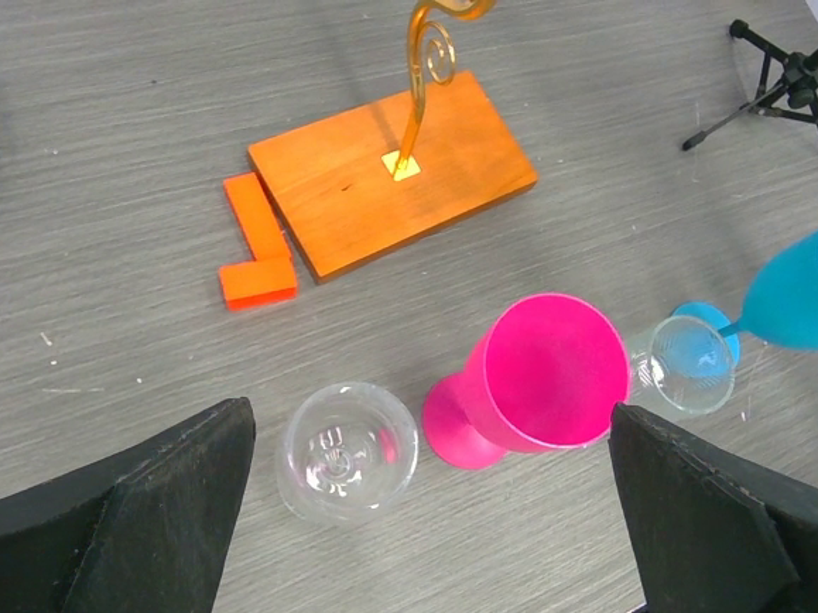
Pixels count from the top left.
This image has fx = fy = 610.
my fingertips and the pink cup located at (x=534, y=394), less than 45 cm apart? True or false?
True

